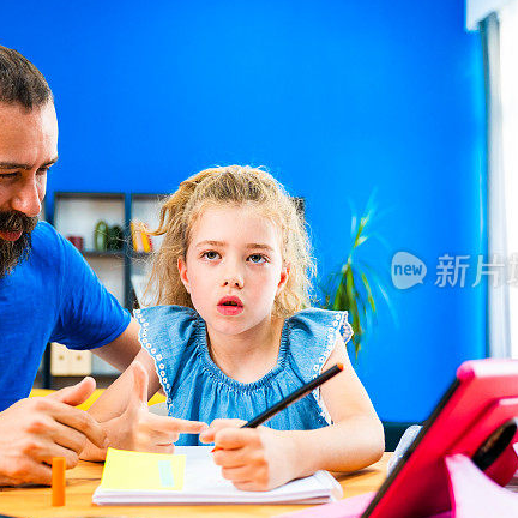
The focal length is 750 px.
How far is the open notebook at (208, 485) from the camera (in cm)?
91.6
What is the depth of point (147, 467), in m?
0.96
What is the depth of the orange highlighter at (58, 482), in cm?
85.7
